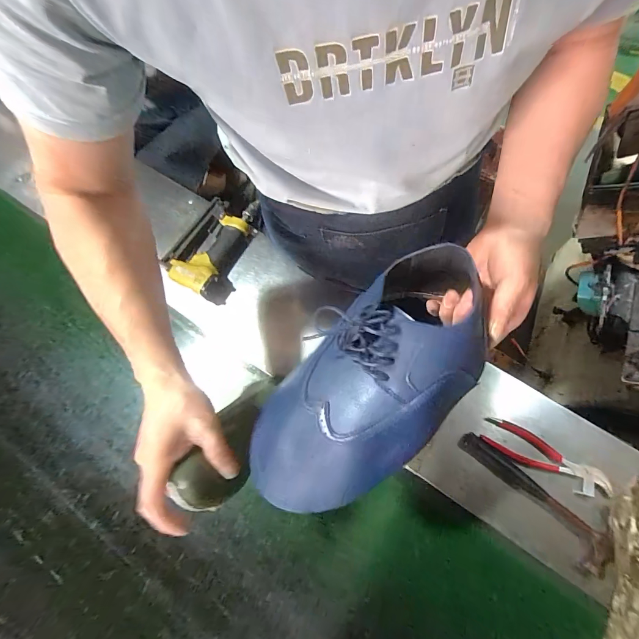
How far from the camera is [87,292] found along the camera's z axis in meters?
0.372

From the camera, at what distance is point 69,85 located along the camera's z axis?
232 millimetres

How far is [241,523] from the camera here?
1.897 ft

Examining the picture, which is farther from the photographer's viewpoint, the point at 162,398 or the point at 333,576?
the point at 333,576

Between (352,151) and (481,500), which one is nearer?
(352,151)

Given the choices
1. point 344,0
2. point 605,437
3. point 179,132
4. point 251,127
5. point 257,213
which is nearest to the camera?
point 344,0

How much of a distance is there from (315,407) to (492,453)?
389 millimetres

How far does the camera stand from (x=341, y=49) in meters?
0.204

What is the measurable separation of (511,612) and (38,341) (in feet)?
3.277

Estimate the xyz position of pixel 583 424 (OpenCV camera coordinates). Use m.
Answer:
(0.447, 0.175, 0.552)

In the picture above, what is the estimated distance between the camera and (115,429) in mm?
649

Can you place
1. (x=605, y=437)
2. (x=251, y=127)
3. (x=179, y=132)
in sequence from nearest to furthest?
(x=251, y=127) < (x=605, y=437) < (x=179, y=132)

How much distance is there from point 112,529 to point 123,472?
0.269 ft

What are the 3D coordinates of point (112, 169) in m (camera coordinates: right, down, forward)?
(-0.196, -0.146, 0.342)

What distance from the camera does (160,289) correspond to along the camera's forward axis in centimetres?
40.6

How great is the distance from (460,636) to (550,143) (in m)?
0.773

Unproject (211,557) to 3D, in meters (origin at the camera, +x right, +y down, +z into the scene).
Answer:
(-0.162, 0.367, 0.571)

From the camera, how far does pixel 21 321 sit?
0.779 m

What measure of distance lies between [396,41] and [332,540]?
0.639m

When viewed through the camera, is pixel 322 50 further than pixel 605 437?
No

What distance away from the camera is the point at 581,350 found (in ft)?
2.841

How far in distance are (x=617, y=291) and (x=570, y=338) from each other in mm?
286

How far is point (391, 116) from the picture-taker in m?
0.254
